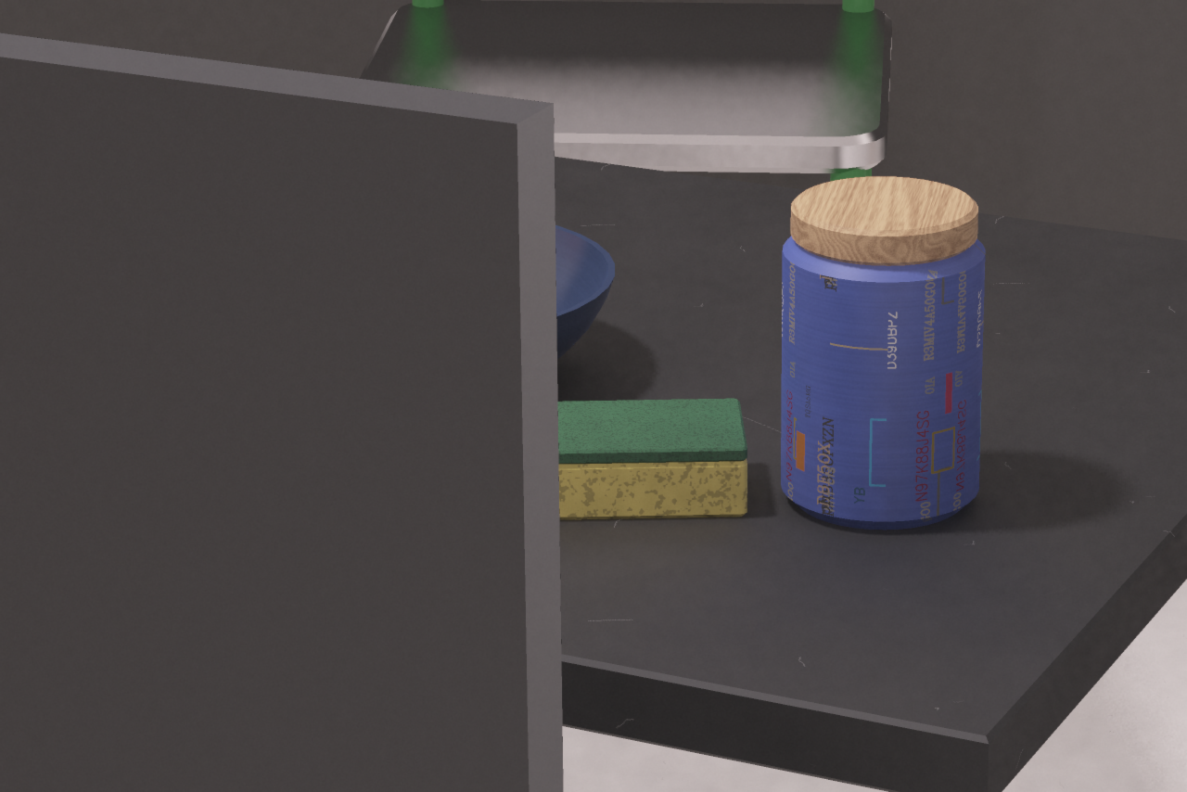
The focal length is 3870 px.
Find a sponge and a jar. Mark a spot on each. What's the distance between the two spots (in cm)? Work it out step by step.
Sponge: at (652, 459), depth ≈ 157.5 cm
Jar: at (882, 352), depth ≈ 153.9 cm
Difference in the image plane ≈ 10.1 cm
Depth difference = 157.5 - 153.9 = 3.6 cm
Total distance = √(difference in the image plane² + depth difference²) = √(10.1² + 3.6²) = 10.7 cm
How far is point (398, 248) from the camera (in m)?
0.98
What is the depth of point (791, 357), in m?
1.57
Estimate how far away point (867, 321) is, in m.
1.53
